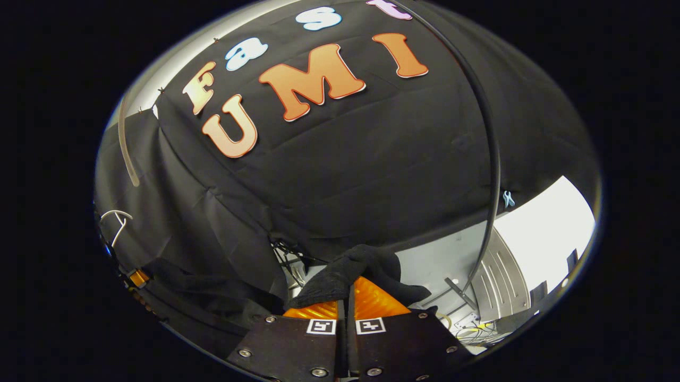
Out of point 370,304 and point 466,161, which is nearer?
point 370,304

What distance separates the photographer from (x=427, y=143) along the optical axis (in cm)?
70.2

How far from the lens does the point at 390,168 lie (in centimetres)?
78.4

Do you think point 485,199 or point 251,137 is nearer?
point 251,137

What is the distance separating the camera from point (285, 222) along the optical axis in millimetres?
1027

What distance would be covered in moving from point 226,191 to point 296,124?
2.018 feet

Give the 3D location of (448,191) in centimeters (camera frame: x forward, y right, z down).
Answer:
(86.7, 63.2, -2.5)

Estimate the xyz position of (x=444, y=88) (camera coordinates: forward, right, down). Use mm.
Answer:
(543, 497, -581)

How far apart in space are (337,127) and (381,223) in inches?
26.57

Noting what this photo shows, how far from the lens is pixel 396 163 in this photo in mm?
766

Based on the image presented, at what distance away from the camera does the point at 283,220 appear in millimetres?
1021

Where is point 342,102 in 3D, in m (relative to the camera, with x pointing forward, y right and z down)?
(0.601, 0.005, -0.431)

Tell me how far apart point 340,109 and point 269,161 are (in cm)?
42.8

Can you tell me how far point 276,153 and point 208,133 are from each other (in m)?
0.43

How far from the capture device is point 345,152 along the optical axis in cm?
73.6

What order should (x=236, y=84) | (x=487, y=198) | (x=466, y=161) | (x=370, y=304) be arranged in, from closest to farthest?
(x=370, y=304), (x=236, y=84), (x=466, y=161), (x=487, y=198)

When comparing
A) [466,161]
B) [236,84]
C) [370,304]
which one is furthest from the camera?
[466,161]

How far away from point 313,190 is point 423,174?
1.908ft

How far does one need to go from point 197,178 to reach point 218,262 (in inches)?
25.49

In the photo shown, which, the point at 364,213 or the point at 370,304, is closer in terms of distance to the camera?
the point at 370,304

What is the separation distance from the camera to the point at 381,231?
3.432 feet

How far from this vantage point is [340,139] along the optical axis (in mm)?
697

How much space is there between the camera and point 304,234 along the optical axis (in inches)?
42.71
